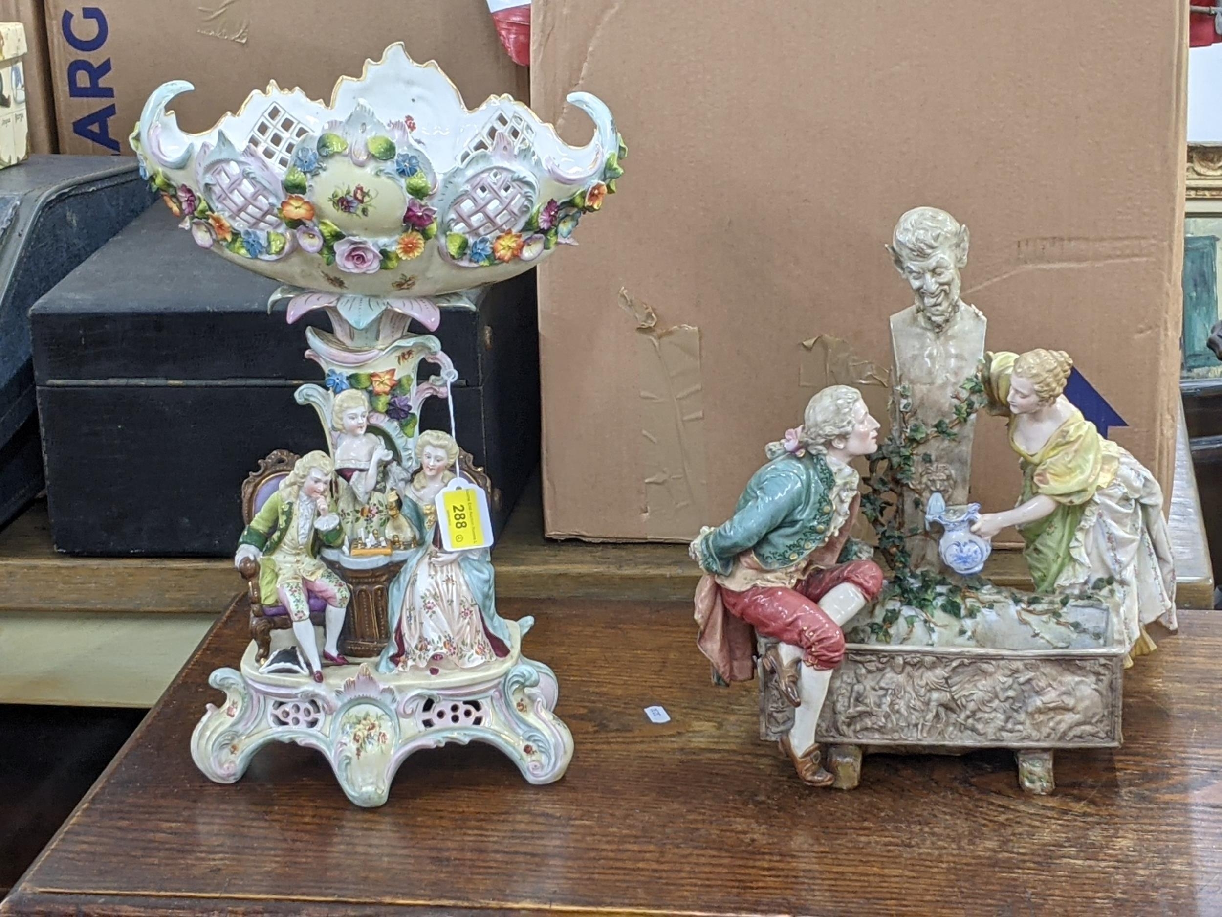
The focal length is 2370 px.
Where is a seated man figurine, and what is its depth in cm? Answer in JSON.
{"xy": [793, 565], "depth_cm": 154.9}
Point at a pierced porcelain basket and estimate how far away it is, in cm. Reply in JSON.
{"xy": [378, 209], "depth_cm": 143.3}
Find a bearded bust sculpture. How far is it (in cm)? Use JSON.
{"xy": [934, 351], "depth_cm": 158.5}
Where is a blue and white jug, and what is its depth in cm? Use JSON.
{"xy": [958, 534], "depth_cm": 157.7}
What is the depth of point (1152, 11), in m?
1.687
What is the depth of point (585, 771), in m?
1.591
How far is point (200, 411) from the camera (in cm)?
179.9
